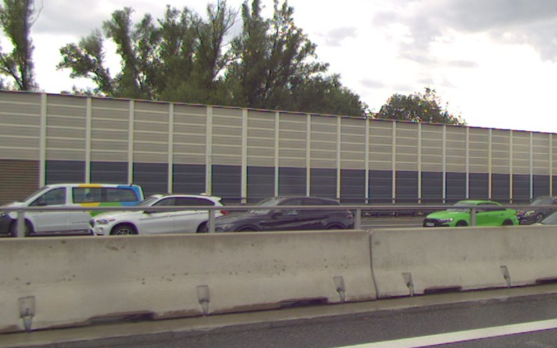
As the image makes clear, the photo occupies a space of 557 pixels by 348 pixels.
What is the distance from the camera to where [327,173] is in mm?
37766

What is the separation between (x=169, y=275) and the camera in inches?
269

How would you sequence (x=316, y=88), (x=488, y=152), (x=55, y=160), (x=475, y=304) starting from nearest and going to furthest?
(x=475, y=304)
(x=55, y=160)
(x=488, y=152)
(x=316, y=88)

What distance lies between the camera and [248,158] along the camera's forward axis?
3569 centimetres

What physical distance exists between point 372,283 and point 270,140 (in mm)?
28710

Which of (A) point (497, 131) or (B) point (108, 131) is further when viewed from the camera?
(A) point (497, 131)

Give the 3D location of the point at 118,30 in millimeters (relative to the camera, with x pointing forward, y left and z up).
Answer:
(62516, 14883, 12949)

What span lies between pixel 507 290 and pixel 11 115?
27.7 m

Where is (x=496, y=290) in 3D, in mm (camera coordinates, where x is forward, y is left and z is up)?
(7953, -2795, -1427)

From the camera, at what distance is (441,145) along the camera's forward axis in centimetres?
4132

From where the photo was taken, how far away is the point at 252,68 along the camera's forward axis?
2222 inches

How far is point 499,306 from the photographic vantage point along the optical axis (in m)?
7.26

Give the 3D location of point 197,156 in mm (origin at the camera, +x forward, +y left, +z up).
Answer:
(34483, 4206, 900)

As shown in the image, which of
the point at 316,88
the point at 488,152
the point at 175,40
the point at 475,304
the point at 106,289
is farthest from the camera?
the point at 175,40

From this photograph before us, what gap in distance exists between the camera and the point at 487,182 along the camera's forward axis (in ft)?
141

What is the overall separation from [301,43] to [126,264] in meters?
51.0

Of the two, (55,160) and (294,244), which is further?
(55,160)

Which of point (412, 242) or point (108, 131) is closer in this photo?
point (412, 242)

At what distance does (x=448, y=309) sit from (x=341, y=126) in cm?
3147

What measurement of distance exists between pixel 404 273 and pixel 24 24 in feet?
150

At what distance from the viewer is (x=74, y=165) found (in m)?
32.0

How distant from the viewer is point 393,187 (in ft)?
131

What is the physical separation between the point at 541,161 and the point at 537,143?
1294 mm
